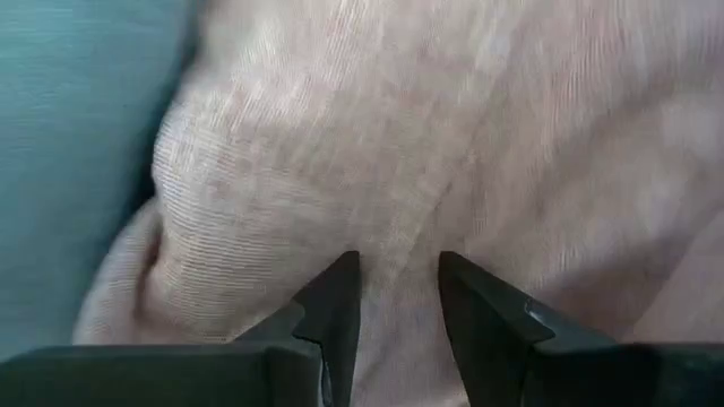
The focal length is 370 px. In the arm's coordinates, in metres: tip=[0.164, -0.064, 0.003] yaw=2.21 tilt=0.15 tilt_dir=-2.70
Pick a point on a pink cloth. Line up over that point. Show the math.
Pink cloth: pixel (396, 277)
Spot straight below the gripper: (398, 270)
Offset right in the image ≈ 0.000 m
Offset up in the image ≈ -0.002 m
Image right, in the arm's axes = (cos(yaw), sin(yaw)) = (cos(2.21), sin(2.21)) = (-0.597, 0.803)
Image up, in the arm's axes = (-sin(yaw), cos(yaw)) = (-0.803, -0.597)
Move = offset right × image right + offset up × image up = 0.000 × (-0.597, 0.803) + (-0.002) × (-0.803, -0.597) = (0.002, 0.001) m
Target = tip + move = (0.164, -0.064) + (0.002, 0.001) = (0.166, -0.063) m
Length of the move = √(0.002² + 0.001²) = 0.002 m
Lined up to begin with (within 0.02 m)? 0.002 < 0.02, so yes
